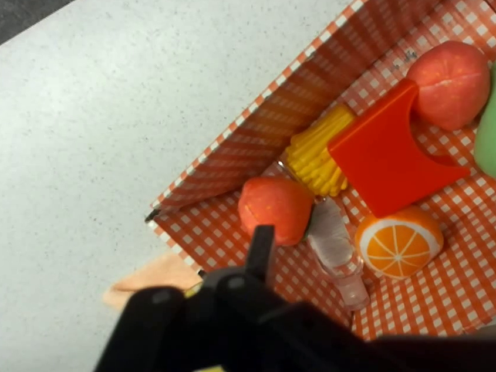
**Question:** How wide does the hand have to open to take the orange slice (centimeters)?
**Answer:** approximately 5.8 cm

